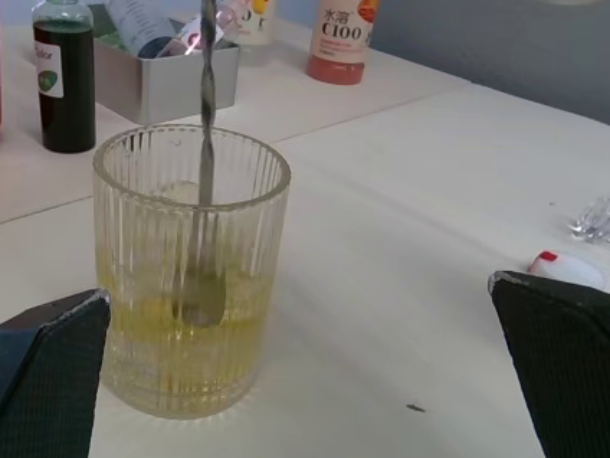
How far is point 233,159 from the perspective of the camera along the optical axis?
0.736ft

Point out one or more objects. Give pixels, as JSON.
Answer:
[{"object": "long spoon", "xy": [205, 75]}]

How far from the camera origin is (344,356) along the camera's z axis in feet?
0.86

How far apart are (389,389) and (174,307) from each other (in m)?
0.11

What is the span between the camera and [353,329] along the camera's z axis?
11.02 inches

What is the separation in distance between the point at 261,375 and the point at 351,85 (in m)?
0.45

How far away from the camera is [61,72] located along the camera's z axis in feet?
1.17

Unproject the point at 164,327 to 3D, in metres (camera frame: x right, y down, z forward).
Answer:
(-0.049, 0.034, 0.194)

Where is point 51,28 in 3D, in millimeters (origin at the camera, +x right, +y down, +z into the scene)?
(-158, -125, 343)

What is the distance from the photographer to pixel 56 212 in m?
0.33

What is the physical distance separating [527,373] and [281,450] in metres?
0.14

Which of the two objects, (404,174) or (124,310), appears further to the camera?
(404,174)

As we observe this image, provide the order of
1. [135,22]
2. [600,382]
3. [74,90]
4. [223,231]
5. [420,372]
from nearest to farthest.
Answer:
[600,382], [223,231], [420,372], [74,90], [135,22]

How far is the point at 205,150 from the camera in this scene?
226mm

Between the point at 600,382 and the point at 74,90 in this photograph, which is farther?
the point at 74,90

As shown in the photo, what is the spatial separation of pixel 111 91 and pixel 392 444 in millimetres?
356

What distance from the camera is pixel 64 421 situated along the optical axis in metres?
0.07

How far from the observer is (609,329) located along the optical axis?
7.5 cm
